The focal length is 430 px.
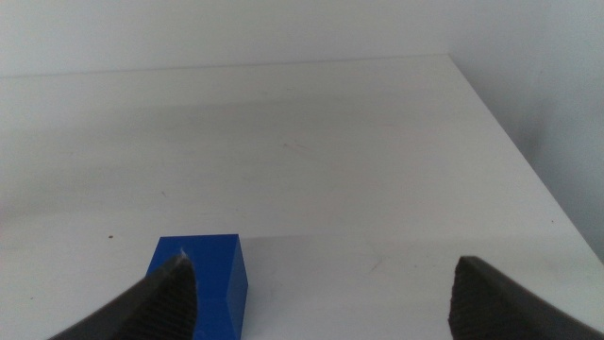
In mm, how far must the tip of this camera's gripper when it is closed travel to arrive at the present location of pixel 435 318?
198

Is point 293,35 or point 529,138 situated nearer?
point 293,35

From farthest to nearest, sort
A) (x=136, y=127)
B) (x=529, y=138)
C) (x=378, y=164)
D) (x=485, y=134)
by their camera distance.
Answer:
(x=529, y=138) > (x=136, y=127) > (x=485, y=134) > (x=378, y=164)

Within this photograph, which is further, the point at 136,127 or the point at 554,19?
the point at 554,19

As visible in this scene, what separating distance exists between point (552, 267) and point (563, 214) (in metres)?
0.064

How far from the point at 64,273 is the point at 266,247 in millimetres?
157

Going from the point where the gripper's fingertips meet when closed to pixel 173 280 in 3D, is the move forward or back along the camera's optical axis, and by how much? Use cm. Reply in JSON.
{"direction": "back", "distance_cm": 1.9}

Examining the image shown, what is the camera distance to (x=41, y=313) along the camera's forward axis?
0.305 metres

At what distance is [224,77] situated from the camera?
1.948 feet

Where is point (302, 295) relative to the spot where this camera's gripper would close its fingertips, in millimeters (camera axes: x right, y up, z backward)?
(-6, -59, -188)

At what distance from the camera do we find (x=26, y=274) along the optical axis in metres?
0.334

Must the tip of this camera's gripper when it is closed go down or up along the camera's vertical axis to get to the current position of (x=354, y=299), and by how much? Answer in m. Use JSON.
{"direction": "down", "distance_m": 0.060}

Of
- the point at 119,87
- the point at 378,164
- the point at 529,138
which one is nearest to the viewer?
the point at 378,164

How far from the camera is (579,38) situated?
1.752 ft

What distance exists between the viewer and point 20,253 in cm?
35.1

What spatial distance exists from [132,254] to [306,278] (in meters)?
0.142

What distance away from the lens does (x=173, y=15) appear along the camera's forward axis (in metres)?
0.587

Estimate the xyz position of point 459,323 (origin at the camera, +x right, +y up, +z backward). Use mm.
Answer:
(41, -40, -112)

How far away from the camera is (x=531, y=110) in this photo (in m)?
0.658

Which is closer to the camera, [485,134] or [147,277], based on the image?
[147,277]

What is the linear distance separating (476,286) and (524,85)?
2.115 feet

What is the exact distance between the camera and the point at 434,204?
374 mm

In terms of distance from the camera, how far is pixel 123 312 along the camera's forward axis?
84mm

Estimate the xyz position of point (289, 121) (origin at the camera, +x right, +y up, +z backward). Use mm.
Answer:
(-15, 55, -495)

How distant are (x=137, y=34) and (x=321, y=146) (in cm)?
33.5

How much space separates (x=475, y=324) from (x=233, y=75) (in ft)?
1.781

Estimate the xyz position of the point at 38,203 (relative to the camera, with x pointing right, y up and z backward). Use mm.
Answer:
(-246, -32, -399)
